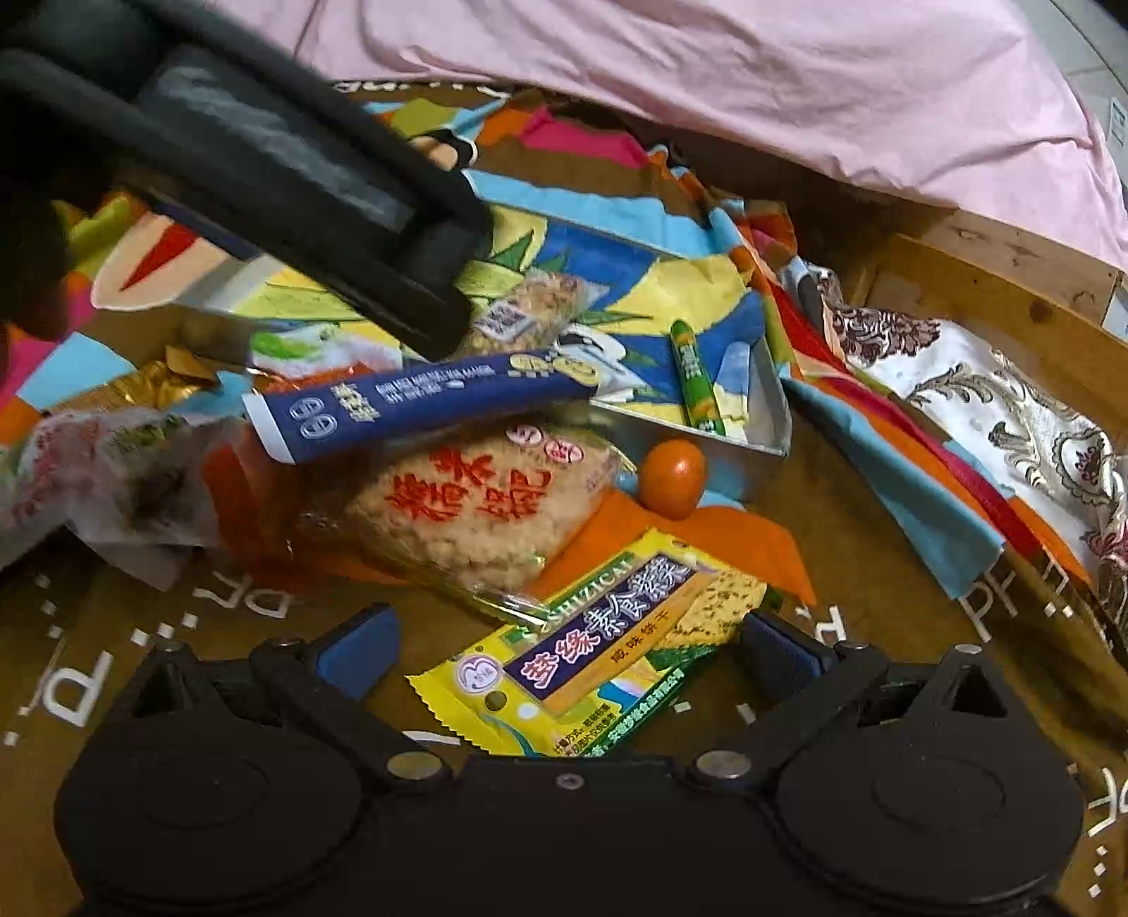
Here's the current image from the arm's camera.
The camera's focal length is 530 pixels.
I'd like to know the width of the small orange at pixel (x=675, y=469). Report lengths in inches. 1.2 inches, roughly.
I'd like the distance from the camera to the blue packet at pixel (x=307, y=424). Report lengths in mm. Roughly 156 millimeters.
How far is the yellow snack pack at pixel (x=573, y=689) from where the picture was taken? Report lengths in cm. It's roughly 13.2 centimeters from the lens.
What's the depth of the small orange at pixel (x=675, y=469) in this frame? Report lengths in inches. About 8.7 inches.
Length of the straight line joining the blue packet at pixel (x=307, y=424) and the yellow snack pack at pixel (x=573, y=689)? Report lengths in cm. Just about 11.6 centimeters.
